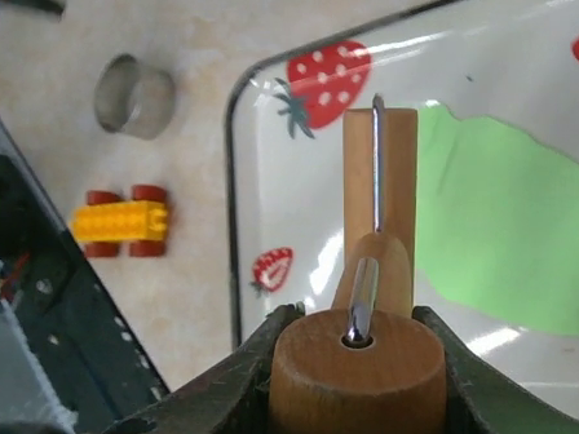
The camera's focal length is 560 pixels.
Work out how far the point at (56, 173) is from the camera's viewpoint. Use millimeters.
Approximately 625mm.
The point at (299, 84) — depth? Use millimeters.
Approximately 432mm.
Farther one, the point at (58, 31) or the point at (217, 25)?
The point at (58, 31).
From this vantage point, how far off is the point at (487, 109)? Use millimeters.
Approximately 339mm.
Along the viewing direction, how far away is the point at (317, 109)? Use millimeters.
Approximately 420mm.
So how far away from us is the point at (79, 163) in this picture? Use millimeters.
Approximately 602mm.
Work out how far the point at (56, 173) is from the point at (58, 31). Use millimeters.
Approximately 157mm.
